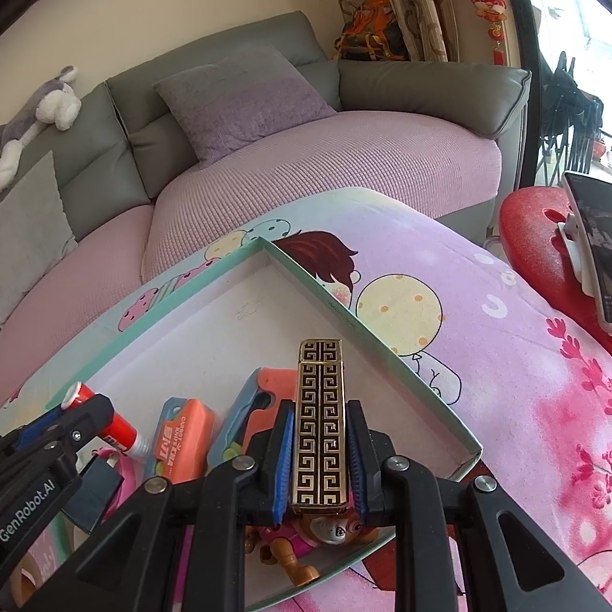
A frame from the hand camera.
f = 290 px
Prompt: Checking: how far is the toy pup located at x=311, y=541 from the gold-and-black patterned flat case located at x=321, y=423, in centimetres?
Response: 6.0 centimetres.

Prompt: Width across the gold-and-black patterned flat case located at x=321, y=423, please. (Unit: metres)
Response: 0.017 metres.

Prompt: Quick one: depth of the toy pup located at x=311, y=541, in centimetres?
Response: 10.6 centimetres.

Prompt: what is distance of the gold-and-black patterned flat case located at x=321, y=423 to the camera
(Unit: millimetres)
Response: 104 millimetres.

